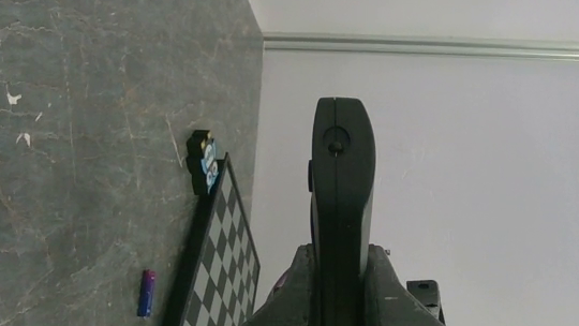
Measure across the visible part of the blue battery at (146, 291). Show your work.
Physical span ≈ 4.4 cm
Opposite edges: (144, 317), (149, 270)
Apparent span = √((149 - 144)² + (317 - 270)²) = 47 px
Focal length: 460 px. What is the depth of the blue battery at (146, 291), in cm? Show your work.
Depth = focal length · physical span / apparent span = 460 · 4.4 / 47 = 43.1 cm
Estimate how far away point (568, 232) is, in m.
0.886
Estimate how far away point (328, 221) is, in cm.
9.4
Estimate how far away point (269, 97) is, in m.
0.932
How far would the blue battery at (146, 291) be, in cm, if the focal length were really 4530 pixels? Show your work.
Depth = focal length · physical span / apparent span = 4530 · 4.4 / 47 = 424.1 cm
